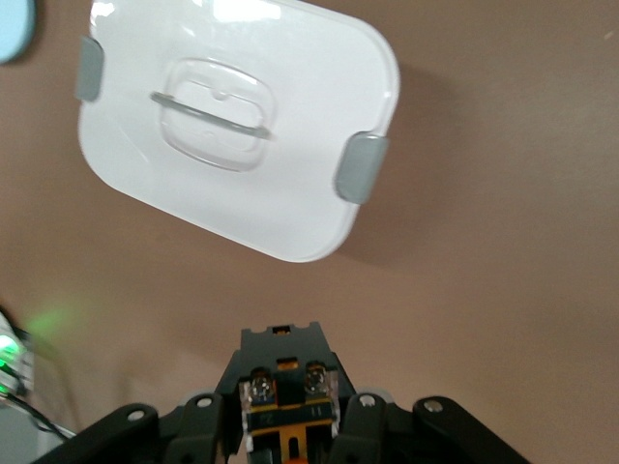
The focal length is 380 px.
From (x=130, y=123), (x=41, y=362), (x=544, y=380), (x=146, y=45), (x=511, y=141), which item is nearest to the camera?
(x=146, y=45)

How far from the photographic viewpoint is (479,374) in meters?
0.525

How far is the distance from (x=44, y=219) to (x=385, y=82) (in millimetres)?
668

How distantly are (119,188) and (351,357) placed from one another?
1.313 ft

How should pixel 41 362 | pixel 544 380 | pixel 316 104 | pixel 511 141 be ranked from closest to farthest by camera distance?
pixel 316 104, pixel 511 141, pixel 544 380, pixel 41 362

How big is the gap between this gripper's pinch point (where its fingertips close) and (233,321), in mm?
478

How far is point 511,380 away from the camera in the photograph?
515 mm

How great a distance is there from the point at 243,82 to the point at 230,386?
308mm

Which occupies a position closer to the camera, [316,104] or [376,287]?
[316,104]

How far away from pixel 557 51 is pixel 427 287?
31.7cm

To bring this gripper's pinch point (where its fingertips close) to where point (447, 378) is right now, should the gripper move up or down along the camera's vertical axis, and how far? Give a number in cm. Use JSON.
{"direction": "down", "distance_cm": 15.1}

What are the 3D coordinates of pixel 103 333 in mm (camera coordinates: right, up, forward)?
(-400, -192, 711)

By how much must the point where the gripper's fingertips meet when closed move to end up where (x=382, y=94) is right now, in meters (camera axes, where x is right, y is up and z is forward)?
(0.073, 0.183, 0.165)

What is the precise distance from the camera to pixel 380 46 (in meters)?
0.319

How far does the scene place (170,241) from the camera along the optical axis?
61.5cm

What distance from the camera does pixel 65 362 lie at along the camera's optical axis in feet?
2.495

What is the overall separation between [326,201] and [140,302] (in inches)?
18.30

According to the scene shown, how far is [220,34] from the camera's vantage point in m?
0.354

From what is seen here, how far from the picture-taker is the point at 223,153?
1.262ft

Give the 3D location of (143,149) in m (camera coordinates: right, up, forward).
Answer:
(-0.185, 0.093, 0.409)

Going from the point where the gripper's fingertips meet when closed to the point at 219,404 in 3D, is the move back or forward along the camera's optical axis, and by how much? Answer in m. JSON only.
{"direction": "back", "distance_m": 0.049}

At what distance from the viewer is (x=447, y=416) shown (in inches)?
4.16

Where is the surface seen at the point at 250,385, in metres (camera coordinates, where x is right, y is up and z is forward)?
(-0.019, -0.046, 0.113)

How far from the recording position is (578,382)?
49.1cm

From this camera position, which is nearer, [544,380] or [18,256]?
[544,380]

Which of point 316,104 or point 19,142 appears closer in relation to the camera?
point 316,104

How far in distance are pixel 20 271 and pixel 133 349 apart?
283mm
